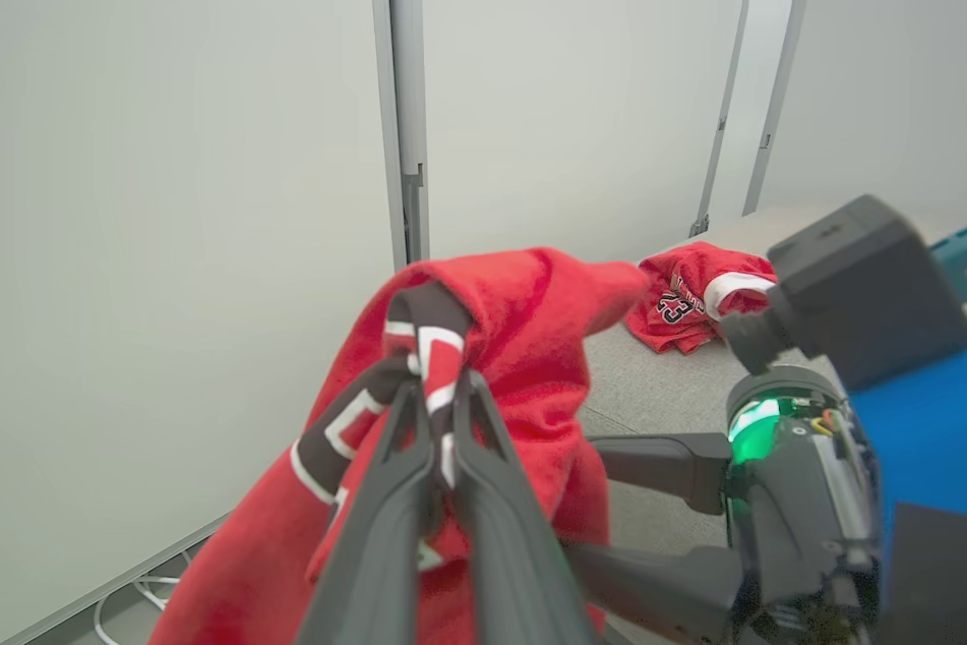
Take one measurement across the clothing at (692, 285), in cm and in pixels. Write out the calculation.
Physical span ~ 8.8 cm
Edges: (671, 249), (716, 324)
Apparent span = sqrt((716 - 671)**2 + (324 - 249)**2) = 87 px
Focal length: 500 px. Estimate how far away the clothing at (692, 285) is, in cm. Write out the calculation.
Distance from the camera = focal length * physical span / apparent span = 500 * 8.8 / 87 = 50.6 cm
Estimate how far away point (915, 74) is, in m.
1.02
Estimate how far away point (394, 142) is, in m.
0.69
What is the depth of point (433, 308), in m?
0.10
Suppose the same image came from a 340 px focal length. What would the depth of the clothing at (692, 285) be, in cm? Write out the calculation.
Distance from the camera = focal length * physical span / apparent span = 340 * 8.8 / 87 = 34.4 cm
